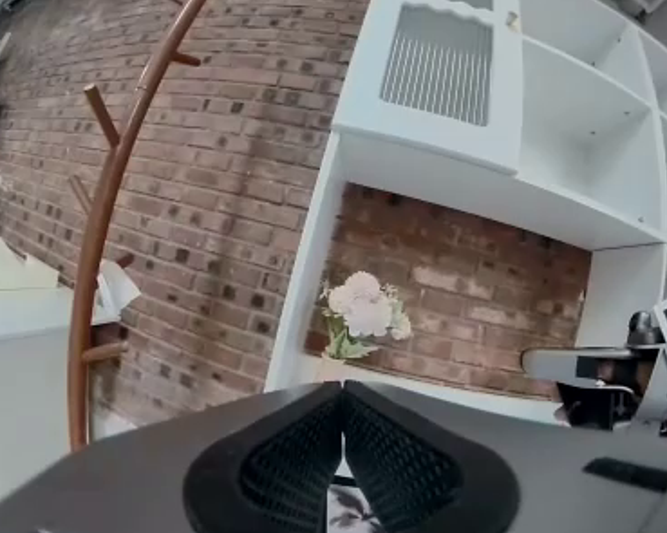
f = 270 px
farther one between point <490, 326> and point <103, 73>: point <103, 73>
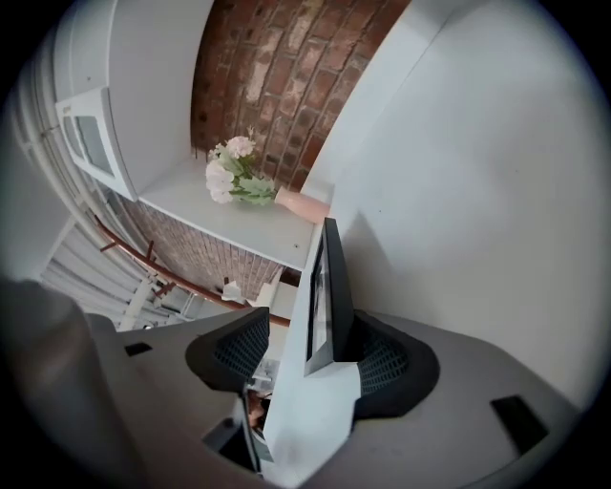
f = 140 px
farther one between point <274, 142> and point <349, 159>: point <274, 142>
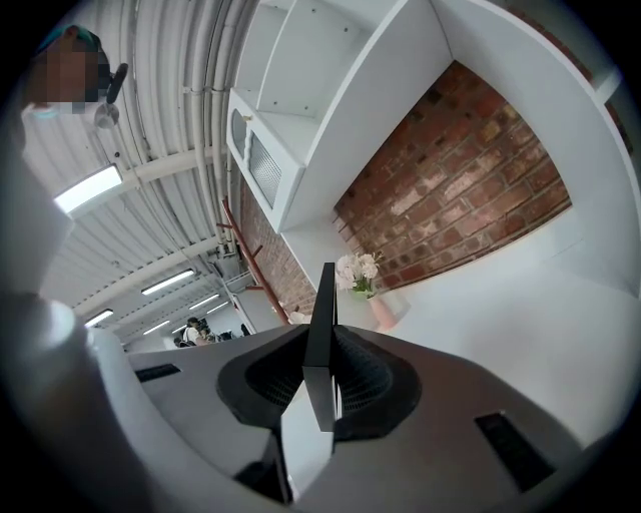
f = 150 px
farther one between point <295, 202> and point <295, 262>: point <295, 262>
